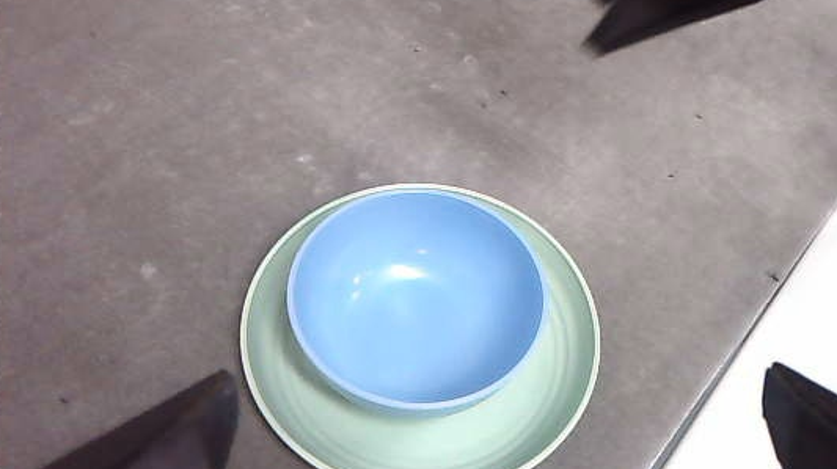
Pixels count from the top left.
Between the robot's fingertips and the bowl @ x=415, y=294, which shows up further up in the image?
The bowl @ x=415, y=294.
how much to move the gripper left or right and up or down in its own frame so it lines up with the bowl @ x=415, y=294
Left 0.055 meters, down 0.128 meters.
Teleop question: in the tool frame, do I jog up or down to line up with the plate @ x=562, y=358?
Down.
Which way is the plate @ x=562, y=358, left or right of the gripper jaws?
Right.
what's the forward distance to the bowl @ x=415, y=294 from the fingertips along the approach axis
0.289 meters.
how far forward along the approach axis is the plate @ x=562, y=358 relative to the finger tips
0.259 meters.
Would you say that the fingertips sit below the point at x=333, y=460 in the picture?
No.
